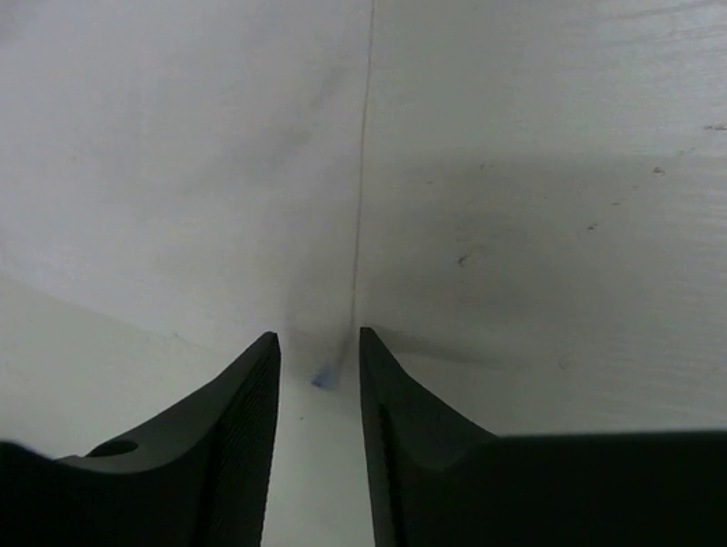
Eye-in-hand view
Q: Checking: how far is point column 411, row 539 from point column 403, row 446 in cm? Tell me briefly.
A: Around 1.8 cm.
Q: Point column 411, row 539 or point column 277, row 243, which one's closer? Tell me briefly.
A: Closer: point column 411, row 539
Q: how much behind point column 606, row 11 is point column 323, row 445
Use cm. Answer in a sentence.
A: Point column 323, row 445 is 6.0 cm farther back.
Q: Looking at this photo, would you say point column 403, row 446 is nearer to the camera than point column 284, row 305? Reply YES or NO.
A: YES
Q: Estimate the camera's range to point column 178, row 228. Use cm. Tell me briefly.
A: About 17.4 cm.
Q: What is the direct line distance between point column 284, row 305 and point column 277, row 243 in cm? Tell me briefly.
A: 1.9 cm
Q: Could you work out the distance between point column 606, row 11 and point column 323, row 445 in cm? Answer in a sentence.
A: It comes to 13.5 cm.
